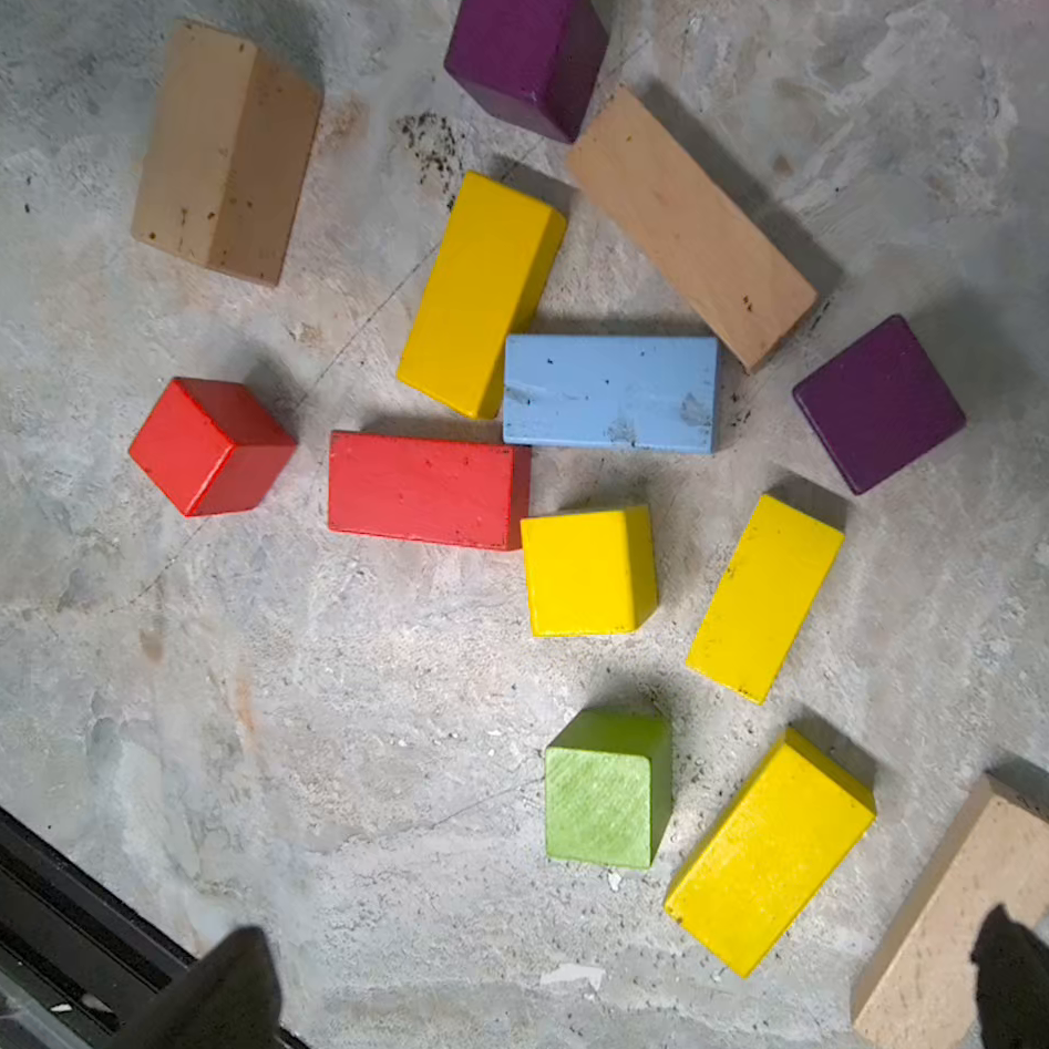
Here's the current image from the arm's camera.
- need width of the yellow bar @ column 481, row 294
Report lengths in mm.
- 32 mm.
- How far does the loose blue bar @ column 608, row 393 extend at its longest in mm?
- 60 mm.
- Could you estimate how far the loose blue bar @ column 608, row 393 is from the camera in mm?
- 206 mm.
